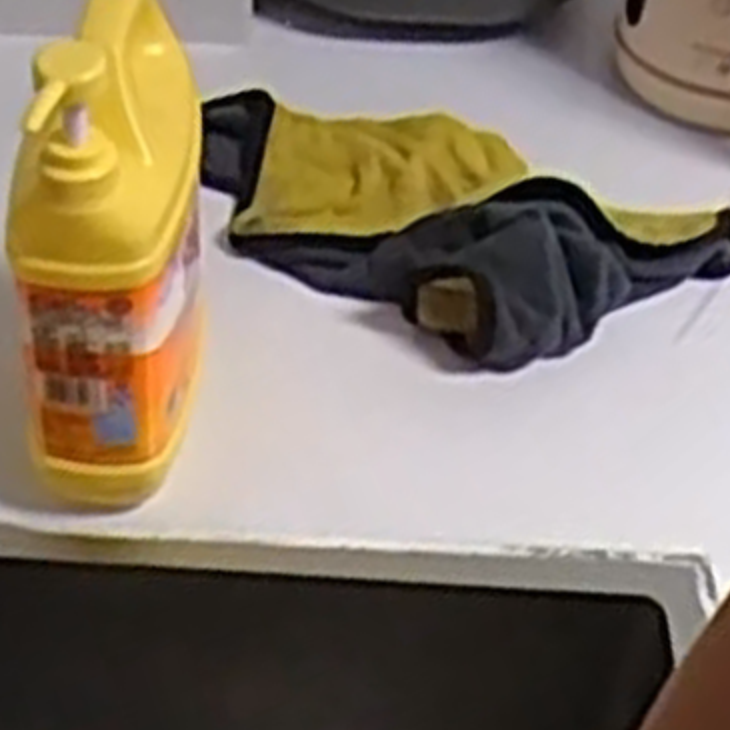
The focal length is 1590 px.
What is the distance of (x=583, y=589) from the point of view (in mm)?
764

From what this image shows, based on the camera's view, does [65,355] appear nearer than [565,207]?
Yes

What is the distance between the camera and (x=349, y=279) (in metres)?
0.892

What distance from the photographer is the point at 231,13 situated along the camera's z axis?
1.088m

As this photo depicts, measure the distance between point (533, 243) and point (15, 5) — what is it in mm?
457

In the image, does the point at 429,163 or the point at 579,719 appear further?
the point at 429,163

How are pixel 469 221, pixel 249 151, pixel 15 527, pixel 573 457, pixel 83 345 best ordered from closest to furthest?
pixel 83 345
pixel 15 527
pixel 469 221
pixel 249 151
pixel 573 457

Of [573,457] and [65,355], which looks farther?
[573,457]

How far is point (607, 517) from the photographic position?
114.5cm

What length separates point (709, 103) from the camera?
3.358 ft

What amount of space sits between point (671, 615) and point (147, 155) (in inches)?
12.85

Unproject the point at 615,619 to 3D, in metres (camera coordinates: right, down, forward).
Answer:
(0.114, 0.115, 0.757)

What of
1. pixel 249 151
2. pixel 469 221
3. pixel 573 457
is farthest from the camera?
pixel 573 457

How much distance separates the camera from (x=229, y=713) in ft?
2.789

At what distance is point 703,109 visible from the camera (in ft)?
3.389

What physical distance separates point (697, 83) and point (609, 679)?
41.3cm

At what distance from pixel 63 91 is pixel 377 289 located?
0.323m

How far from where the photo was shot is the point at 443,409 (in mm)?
1086

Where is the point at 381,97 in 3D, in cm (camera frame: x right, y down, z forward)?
(1.2, -19.7, 116.2)

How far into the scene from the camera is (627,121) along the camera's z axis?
119.9 centimetres

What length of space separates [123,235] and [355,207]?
0.317 metres

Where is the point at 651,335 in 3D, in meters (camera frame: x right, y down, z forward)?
(0.198, -0.022, 1.132)
